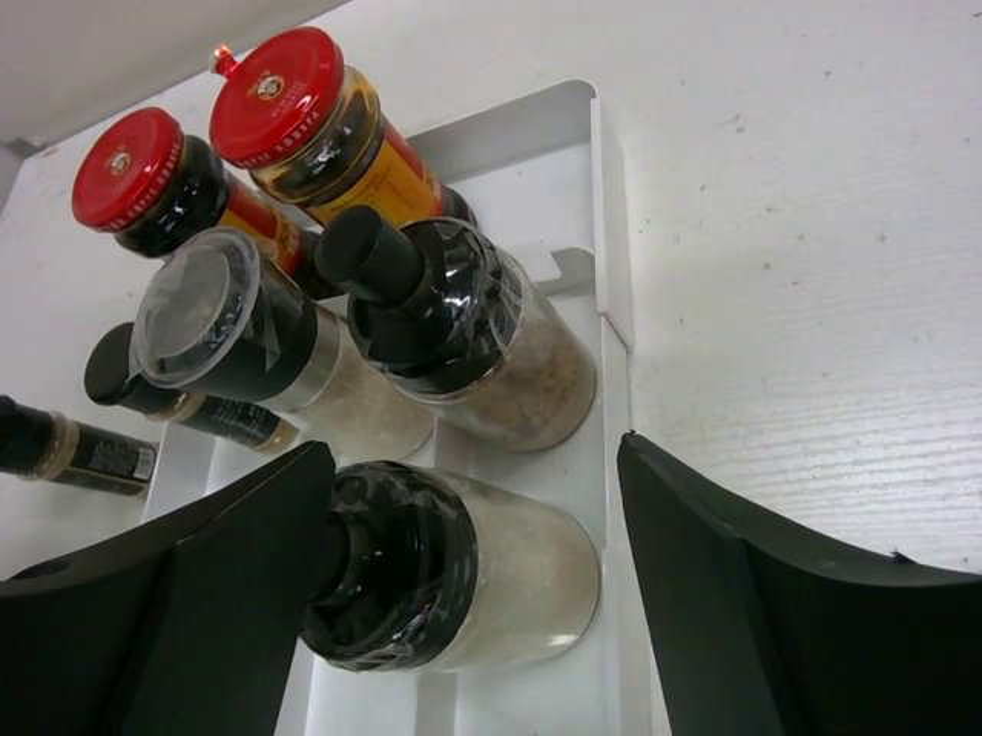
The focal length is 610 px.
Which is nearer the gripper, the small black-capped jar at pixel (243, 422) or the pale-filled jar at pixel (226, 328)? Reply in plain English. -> It's the pale-filled jar that's closer.
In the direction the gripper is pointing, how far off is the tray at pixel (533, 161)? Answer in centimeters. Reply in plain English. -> Around 23.4 centimetres forward.
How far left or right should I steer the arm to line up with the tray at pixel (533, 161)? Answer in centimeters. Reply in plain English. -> Something like 2.9 centimetres to the right.
